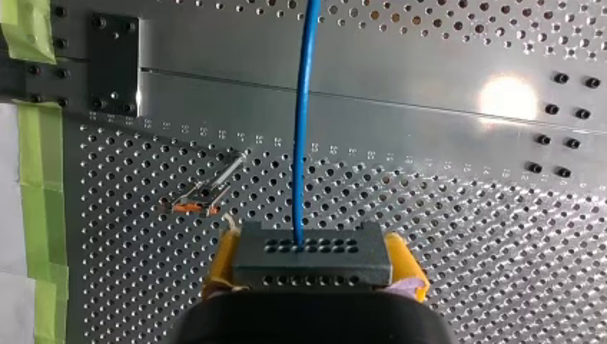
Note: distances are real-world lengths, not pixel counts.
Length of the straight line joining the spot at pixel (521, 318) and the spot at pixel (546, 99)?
around 0.249 metres
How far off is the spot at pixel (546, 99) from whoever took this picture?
around 0.426 metres
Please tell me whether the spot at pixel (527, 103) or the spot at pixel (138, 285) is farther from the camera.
the spot at pixel (138, 285)
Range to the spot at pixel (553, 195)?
around 0.452 metres
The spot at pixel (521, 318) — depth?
around 0.497 metres
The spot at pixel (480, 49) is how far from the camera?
around 0.417 metres
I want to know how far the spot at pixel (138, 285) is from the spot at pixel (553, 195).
around 0.476 metres
